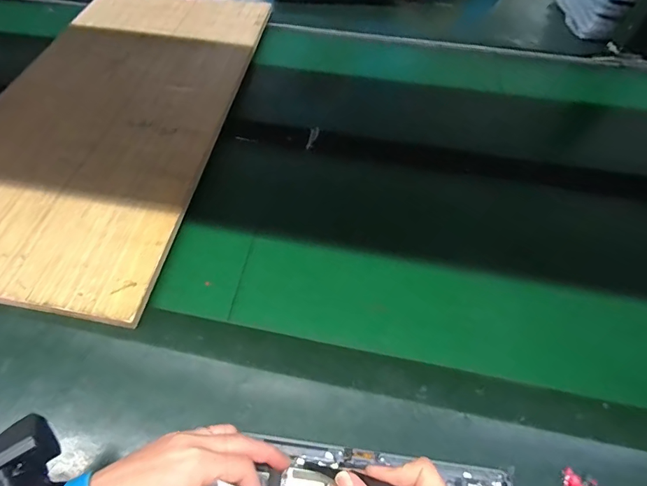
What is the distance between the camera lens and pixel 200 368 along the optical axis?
37.9 centimetres

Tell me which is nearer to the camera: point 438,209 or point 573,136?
point 438,209

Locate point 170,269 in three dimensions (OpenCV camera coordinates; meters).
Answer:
(-0.176, 0.031, 0.448)

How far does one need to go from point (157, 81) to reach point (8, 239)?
1.103 feet

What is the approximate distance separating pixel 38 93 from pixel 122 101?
125 mm

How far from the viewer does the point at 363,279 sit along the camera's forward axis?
49.7 cm

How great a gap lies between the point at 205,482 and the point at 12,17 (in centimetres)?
110.3

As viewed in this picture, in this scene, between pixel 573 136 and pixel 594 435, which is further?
pixel 573 136

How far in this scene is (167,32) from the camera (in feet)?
2.364

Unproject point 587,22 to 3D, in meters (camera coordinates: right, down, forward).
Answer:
(0.468, -0.395, 0.856)

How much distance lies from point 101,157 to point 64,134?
6.6 cm

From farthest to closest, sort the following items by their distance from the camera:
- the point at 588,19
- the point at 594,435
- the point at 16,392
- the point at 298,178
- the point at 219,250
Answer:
the point at 588,19
the point at 298,178
the point at 219,250
the point at 594,435
the point at 16,392

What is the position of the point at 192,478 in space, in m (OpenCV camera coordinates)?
(-0.085, 0.151, 0.245)

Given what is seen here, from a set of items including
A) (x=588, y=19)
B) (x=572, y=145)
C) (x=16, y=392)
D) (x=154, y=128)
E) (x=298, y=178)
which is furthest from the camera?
(x=572, y=145)

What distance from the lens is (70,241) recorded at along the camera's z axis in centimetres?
42.9

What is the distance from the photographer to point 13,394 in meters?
0.342

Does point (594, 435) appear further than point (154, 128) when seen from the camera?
No

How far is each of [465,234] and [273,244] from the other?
0.332 m

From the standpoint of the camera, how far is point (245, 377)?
1.246ft

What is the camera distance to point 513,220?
667mm

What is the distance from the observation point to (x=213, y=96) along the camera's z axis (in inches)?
24.76

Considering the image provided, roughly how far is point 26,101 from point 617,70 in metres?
1.029

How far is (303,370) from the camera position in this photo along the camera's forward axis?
0.394 meters
